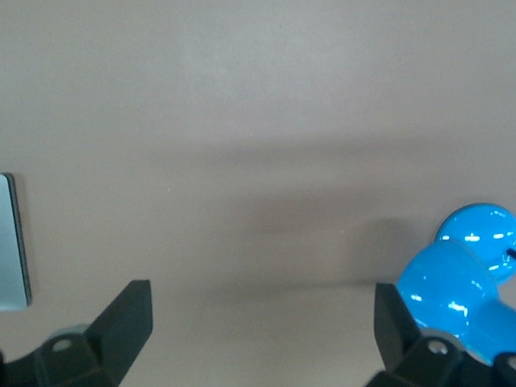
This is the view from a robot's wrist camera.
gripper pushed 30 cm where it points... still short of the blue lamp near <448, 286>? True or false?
False

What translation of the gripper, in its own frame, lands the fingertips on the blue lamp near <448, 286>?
Right 15.7 cm, down 8.5 cm, forward 17.6 cm

